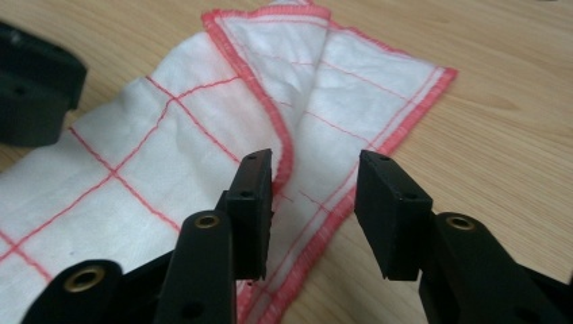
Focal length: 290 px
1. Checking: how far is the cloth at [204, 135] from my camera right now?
6.2 inches
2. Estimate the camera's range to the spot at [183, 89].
6.8 inches
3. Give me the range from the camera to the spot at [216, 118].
6.4 inches
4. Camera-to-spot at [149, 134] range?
6.4 inches
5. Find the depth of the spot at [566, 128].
6.8 inches
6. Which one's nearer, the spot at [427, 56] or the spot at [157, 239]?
the spot at [157, 239]
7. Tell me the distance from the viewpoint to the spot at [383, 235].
3.1 inches
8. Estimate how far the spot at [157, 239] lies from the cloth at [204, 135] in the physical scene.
2.3 inches
